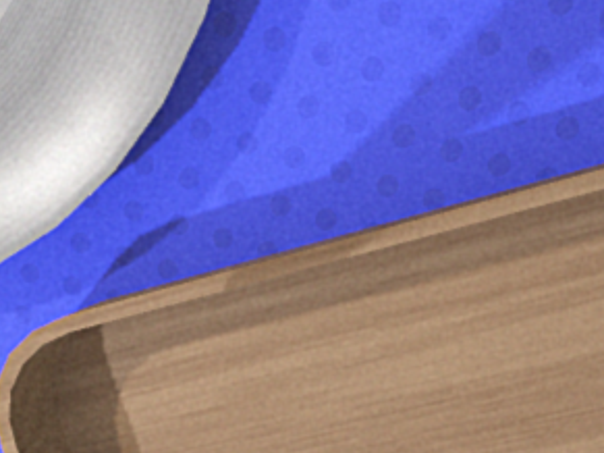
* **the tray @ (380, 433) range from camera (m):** 0.134
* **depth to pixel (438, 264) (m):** 0.133
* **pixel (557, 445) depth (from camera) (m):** 0.132
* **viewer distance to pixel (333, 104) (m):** 0.137
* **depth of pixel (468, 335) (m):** 0.133
